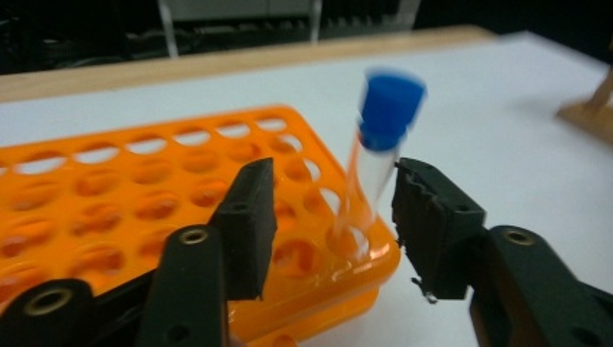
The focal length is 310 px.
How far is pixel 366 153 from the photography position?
96mm

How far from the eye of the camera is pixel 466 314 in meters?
0.159

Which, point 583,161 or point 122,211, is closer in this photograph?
point 122,211

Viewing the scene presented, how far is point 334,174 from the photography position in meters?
0.156

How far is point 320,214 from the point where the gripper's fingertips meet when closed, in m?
0.027

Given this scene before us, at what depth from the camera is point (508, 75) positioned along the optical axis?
38.5 cm

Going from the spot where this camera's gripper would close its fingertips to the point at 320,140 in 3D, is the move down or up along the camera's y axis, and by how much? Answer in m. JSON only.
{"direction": "up", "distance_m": 0.026}

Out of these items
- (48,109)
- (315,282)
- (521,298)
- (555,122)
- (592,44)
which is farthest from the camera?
(592,44)

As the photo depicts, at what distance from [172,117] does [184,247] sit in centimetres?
21.8

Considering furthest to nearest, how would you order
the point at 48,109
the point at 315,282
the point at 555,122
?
the point at 555,122, the point at 48,109, the point at 315,282

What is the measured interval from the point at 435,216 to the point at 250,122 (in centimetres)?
13.1

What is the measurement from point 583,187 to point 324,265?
243 mm

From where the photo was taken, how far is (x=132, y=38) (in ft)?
5.974

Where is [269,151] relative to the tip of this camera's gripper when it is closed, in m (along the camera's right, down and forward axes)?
(-0.029, -0.019, 0.052)

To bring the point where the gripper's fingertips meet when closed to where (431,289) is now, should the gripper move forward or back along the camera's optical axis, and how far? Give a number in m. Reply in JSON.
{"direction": "back", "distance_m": 0.036}

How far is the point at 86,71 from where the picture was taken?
335 millimetres

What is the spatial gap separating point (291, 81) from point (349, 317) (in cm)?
24.4

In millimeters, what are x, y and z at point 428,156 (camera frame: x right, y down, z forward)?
(98, -14, 252)

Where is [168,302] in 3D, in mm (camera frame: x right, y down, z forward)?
(-23, 22, 53)

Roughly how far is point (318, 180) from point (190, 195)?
0.195ft

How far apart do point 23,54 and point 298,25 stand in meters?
1.513

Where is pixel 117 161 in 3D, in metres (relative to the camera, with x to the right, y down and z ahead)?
(-0.090, -0.006, 0.149)

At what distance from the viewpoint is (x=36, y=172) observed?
0.466 feet

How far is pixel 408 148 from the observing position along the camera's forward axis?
0.848 ft

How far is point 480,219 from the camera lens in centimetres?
7.1

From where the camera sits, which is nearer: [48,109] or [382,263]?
[382,263]

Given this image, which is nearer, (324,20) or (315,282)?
(315,282)
